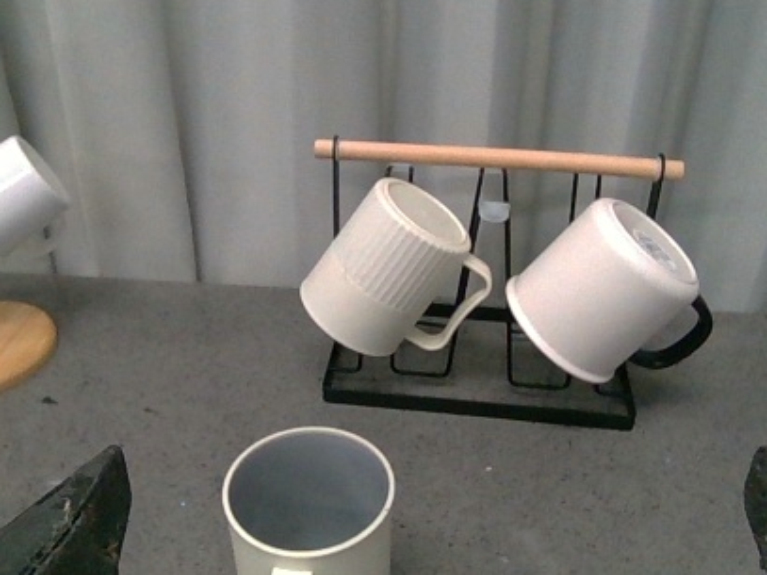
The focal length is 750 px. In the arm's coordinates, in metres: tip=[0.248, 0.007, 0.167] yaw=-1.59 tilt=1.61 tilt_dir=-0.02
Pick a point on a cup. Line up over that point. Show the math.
Cup: at (311, 562)
Where the gripper would land: below the picture
Error right in the picture: about -0.035 m
Error up in the picture: about 0.153 m
Picture right, in the arm's axes = (cos(yaw), sin(yaw)) = (cos(-1.59), sin(-1.59)) = (-0.019, -1.000)
Picture up, in the arm's axes = (-sin(yaw), cos(yaw)) = (1.000, -0.019)
Move = error right * picture right + error up * picture up = -0.035 * (-0.019, -1.000) + 0.153 * (1.000, -0.019) = (0.154, 0.032) m
Goal = tip + move = (0.248, 0.007) + (0.154, 0.032) = (0.402, 0.039) m
Distance to move = sqrt(0.154^2 + 0.032^2) = 0.157 m
Already lined up (within 0.02 m)? 0.157 >= 0.02, so no
